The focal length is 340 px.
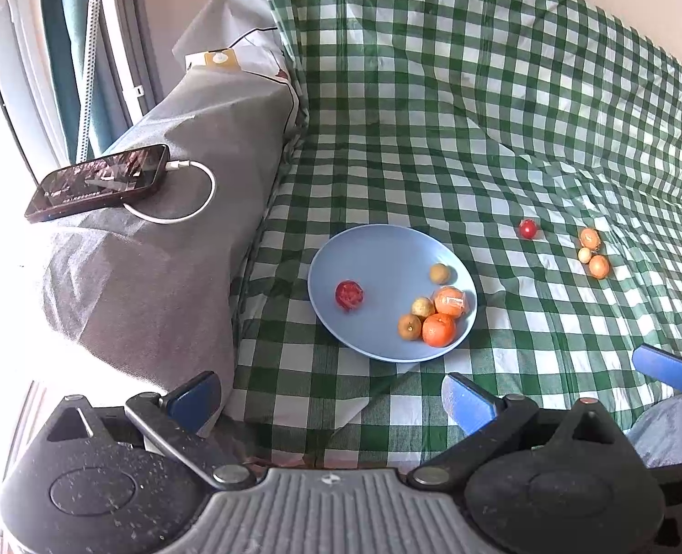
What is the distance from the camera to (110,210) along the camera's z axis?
0.797 ft

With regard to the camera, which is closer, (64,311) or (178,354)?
(64,311)

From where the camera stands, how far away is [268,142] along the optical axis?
0.451m

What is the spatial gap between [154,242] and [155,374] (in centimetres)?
10.5

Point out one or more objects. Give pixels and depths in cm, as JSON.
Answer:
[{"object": "pale fruit", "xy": [584, 255], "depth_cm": 45.7}, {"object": "phone", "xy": [98, 181], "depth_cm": 25.0}, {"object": "small red fruit", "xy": [528, 229], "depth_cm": 47.7}, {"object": "grey covered bolster", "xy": [160, 243], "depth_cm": 25.1}, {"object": "blue plate", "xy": [379, 257], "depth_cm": 43.0}]

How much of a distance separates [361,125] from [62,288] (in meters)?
0.602

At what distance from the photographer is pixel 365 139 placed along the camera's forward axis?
633 millimetres

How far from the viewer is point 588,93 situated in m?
0.545

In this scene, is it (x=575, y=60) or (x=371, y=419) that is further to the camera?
(x=575, y=60)

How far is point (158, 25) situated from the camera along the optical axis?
26.38 inches

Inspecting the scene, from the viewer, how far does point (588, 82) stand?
0.529 m

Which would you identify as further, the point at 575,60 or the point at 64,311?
the point at 575,60

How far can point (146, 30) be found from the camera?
25.99 inches

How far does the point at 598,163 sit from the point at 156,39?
1.229 m

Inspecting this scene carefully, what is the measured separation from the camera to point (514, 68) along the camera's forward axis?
554 millimetres

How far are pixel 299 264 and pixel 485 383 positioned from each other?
259 mm

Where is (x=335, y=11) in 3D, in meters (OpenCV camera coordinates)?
(-0.007, -0.520, 0.517)

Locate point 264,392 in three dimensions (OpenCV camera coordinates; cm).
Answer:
(-7.4, 11.2, 31.1)
